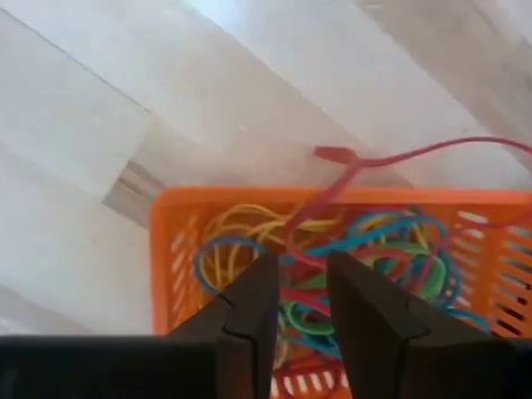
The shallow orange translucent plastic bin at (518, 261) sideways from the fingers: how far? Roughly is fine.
Right 9 centimetres.

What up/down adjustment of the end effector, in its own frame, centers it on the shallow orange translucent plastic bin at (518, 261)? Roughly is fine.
Down 2 centimetres.

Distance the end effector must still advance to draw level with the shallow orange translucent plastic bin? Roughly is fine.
About 4 centimetres.

